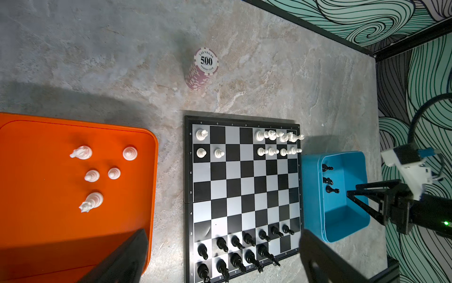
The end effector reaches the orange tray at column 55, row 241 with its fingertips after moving 22.1 centimeters left, 11.3 centimeters down and 7.7 centimeters forward.
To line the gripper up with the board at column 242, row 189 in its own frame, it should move 4.3 centimeters right and 12.6 centimeters down.
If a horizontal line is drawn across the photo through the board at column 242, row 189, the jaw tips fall below it.
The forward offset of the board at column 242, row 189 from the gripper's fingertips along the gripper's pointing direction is 18.4 centimeters.
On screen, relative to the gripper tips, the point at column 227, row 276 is lower.
